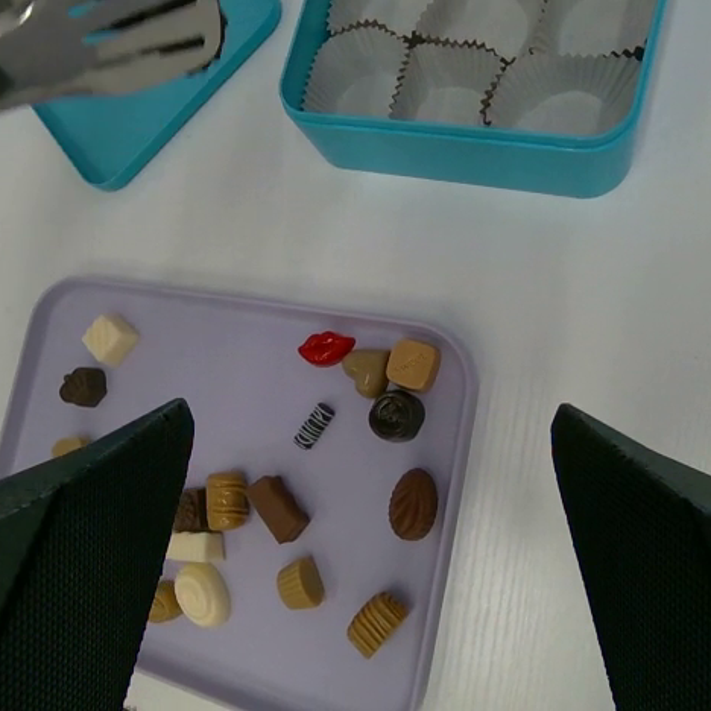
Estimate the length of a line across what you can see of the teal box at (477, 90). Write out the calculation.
Actual size ≈ 18.8 cm
Opposite edges: (280, 90), (647, 90)
Size in pixels = 647 - 280 = 367 px
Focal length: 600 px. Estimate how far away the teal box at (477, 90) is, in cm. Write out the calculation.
Distance = focal length * actual size / size in pixels = 600 * 18.8 / 367 = 30.7 cm
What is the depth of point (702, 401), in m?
0.283
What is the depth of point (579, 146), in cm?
27.4
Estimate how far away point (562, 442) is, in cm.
14.3
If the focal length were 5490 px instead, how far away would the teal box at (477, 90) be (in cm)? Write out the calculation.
Distance = focal length * actual size / size in pixels = 5490 * 18.8 / 367 = 281.2 cm
